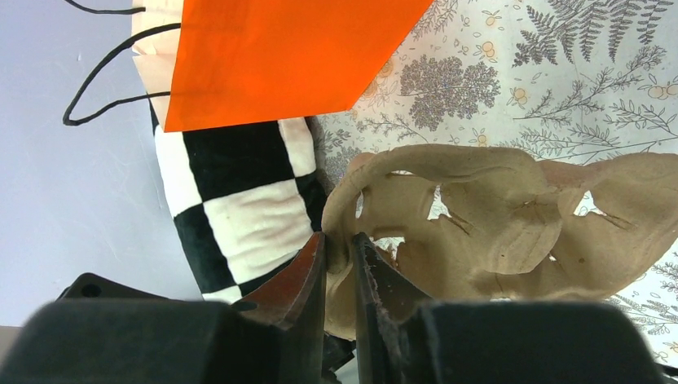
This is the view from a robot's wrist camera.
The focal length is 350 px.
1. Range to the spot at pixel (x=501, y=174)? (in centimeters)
16.3 cm
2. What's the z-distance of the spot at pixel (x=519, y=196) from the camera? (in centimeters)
16.0 cm
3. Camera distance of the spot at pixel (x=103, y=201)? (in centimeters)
64.9 cm
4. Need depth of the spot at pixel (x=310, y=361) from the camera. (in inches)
3.0 in
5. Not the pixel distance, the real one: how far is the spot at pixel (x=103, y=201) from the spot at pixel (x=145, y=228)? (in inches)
3.5 in
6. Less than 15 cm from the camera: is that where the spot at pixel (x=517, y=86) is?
no
